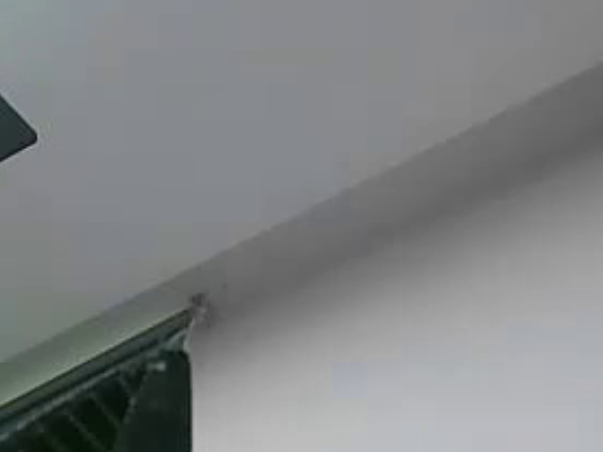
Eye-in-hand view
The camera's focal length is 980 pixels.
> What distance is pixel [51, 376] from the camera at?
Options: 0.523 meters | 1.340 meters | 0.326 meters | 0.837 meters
1.340 meters
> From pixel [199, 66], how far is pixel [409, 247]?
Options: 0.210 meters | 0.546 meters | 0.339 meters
0.339 meters
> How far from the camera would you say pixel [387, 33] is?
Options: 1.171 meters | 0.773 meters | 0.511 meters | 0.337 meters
1.171 meters
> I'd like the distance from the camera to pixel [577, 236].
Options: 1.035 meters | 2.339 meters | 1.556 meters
1.035 meters
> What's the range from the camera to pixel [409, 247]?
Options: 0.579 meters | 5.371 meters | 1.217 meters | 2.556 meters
1.217 meters
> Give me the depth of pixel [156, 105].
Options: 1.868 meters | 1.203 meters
1.203 meters
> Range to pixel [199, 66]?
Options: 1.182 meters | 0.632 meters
1.182 meters
